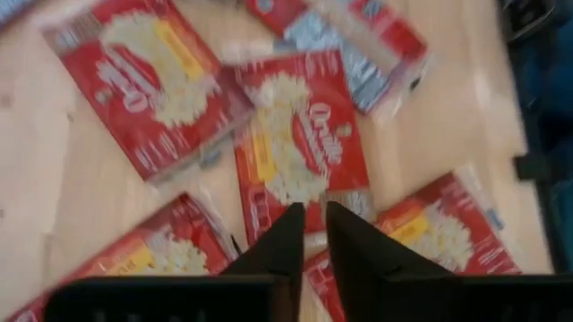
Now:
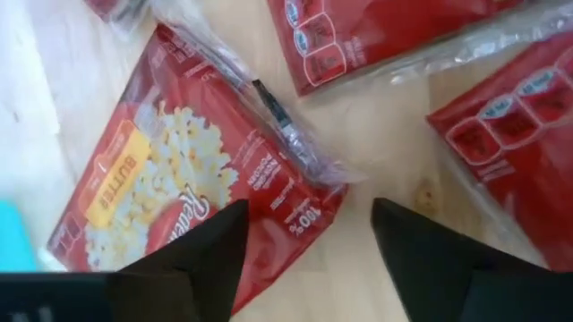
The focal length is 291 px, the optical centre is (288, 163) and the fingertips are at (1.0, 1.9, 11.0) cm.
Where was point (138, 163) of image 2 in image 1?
[137, 266]
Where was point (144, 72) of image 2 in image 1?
[164, 212]
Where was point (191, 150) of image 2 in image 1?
[185, 265]
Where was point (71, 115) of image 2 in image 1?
[65, 225]
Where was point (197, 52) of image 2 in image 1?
[201, 212]
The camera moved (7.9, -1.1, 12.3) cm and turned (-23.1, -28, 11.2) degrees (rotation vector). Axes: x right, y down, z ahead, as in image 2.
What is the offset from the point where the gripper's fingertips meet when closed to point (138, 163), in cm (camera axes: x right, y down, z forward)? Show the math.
Match in image 1: (137, 266)
Lens distortion: small
Without the rotation = (137, 266) rotated by (23.1, 28, -11.2) degrees = (304, 149)
Parallax in x = 304 - 138 = 166 px
Pixels from centre = 304 - 288 = 16 px
Depth = (focal length × move right - pixels from centre × move ahead) / parallax = (291 × 7.9 - 16 × 12.3) / 166 = (2298.9 - 196.8) / 166 = 2102.1 / 166 = 12.7 cm
Right of the camera = (x - centre x) × depth / focal length = (138 - 288) × 12.7 / 291 = -6.5 cm
Down from the camera = (y - centre y) × depth / focal length = (163 - 163) × 12.7 / 291 = 0.0 cm
Offset = (right, down, depth) - fingertips = (-6.5, 0.0, 12.7) - (1.0, 1.9, 11.0) = (-7.5, -1.9, 1.7) cm
Would closing now pinch that exact spot? no
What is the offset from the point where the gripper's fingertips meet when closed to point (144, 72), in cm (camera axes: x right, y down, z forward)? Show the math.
Match in image 1: (164, 212)
Lens distortion: small
Without the rotation = (164, 212) rotated by (23.1, 28, -11.2) degrees = (313, 100)
Parallax in x = 313 - 144 = 169 px
Pixels from centre = 313 - 288 = 25 px
Depth = (focal length × move right - pixels from centre × move ahead) / parallax = (291 × 7.9 - 25 × 12.3) / 169 = (2298.9 - 307.5) / 169 = 1991.4 / 169 = 11.8 cm
Right of the camera = (x - centre x) × depth / focal length = (144 - 288) × 11.8 / 291 = -5.8 cm
Down from the camera = (y - centre y) × depth / focal length = (72 - 163) × 11.8 / 291 = -3.7 cm
Offset = (right, down, depth) - fingertips = (-5.8, -3.7, 11.8) - (1.0, 1.9, 11.0) = (-6.8, -5.6, 0.8) cm
Would closing now pinch that exact spot? no
